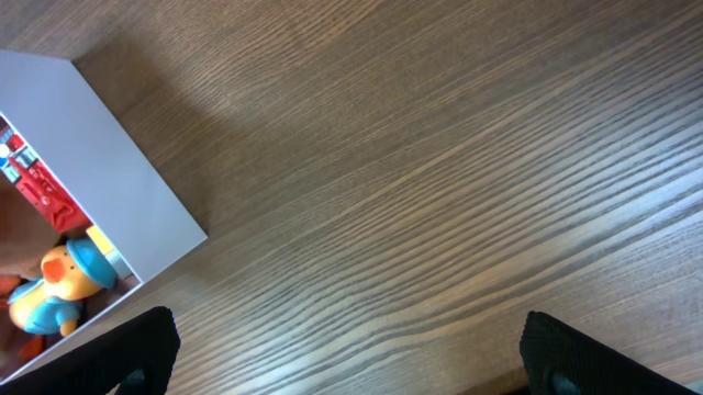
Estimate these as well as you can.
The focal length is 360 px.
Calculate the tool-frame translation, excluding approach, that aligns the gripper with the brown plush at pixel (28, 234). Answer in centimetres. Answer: It's 26.7 cm to the left and 7.9 cm down in the gripper's frame.
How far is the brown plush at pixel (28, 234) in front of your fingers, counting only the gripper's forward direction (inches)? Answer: Roughly 7.1 in ahead of the tips.
